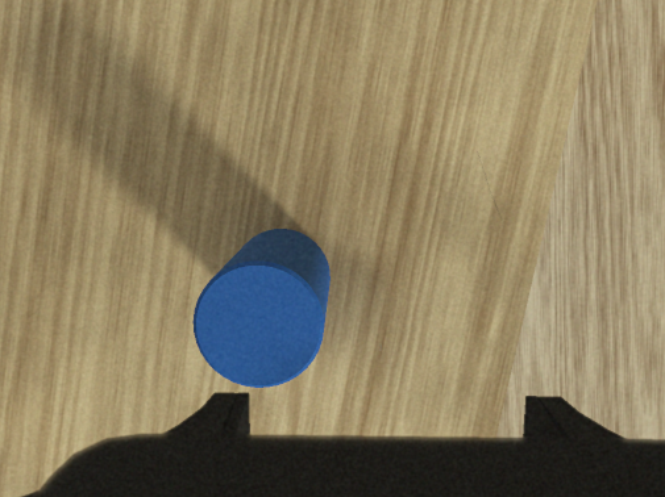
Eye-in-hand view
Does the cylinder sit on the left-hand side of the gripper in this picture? Yes
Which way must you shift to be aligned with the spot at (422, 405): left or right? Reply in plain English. Relative to the gripper, the spot at (422, 405) is on the right.
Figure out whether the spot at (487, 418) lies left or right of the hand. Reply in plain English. The spot at (487, 418) lies to the gripper's right.
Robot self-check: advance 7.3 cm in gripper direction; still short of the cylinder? No
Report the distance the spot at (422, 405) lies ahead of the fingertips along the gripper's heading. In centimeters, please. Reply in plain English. The spot at (422, 405) lies ahead of the gripper tips, along the gripper axis, by 9.8 cm.
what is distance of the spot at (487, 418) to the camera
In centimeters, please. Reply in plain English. From the look of it, the spot at (487, 418) is 22.6 cm from the camera.
